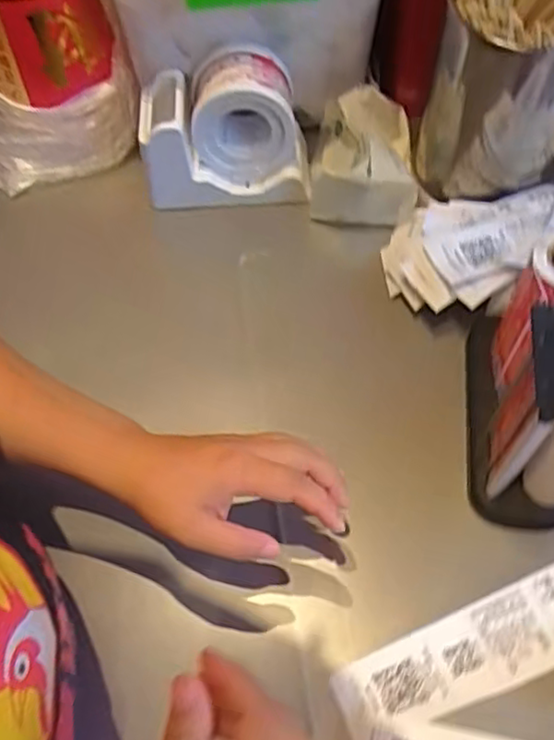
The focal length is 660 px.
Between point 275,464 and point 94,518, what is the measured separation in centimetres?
18.4

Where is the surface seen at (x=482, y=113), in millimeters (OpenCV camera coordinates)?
(199, -243, 673)

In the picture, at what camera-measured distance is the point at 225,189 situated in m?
0.648

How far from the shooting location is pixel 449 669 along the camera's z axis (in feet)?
1.287

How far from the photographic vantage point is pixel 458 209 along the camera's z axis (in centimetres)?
61.3

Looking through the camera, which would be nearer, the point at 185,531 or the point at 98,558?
the point at 185,531

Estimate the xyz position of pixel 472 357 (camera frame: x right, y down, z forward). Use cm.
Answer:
(16.7, -0.9, 56.5)

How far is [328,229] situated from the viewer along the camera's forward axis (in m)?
0.645

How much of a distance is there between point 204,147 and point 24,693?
0.499 m

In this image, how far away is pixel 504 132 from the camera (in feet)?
2.022

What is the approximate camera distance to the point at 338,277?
0.637 m

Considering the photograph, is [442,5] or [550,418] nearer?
[550,418]

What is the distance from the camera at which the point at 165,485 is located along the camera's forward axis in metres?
0.380

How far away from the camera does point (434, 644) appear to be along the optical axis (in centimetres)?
40.2

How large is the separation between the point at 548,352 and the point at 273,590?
0.244 metres

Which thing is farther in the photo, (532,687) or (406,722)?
(532,687)

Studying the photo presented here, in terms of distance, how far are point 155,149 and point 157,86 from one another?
6.4cm

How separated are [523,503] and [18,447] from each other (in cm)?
34.4

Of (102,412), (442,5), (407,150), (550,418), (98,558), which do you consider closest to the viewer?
(550,418)

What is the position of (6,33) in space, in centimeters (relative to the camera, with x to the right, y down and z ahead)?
(-23.1, -28.3, 61.3)

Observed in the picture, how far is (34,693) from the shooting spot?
0.910 feet

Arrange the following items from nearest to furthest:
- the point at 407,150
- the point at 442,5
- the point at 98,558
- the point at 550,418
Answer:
the point at 550,418, the point at 98,558, the point at 442,5, the point at 407,150

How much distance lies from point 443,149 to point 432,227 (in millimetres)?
86
